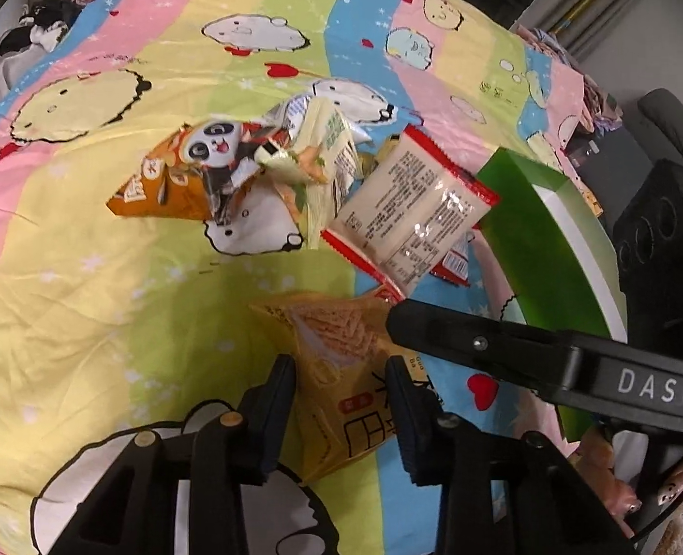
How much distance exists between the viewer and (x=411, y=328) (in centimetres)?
10.4

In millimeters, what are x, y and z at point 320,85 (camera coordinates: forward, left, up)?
(282, 23, 215)

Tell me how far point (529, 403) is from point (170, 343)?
0.239 metres

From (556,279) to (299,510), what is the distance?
0.233 metres

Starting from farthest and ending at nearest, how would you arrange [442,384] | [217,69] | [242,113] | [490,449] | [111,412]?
[217,69] → [242,113] → [442,384] → [111,412] → [490,449]

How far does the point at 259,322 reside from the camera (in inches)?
5.29

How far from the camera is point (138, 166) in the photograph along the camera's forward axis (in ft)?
0.514

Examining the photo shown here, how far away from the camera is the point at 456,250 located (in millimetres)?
204

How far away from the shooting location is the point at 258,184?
0.611 feet

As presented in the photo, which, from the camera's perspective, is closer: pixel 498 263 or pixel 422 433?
pixel 422 433

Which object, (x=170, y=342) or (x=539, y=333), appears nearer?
(x=539, y=333)

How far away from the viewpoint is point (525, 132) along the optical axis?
55.2cm

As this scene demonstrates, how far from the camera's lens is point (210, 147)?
119 mm

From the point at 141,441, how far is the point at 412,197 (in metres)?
0.170

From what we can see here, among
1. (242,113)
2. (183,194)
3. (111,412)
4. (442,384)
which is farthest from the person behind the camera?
(242,113)

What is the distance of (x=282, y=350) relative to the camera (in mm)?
125

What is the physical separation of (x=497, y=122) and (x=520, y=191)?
396mm

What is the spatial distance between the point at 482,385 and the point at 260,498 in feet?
0.485

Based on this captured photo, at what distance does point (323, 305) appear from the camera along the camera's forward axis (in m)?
0.128

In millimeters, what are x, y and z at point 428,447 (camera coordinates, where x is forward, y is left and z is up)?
(67, -23, -45)

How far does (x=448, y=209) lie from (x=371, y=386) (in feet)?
0.353

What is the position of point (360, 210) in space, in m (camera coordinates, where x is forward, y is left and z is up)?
(0.176, -0.011, 0.040)

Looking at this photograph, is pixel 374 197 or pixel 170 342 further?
pixel 374 197
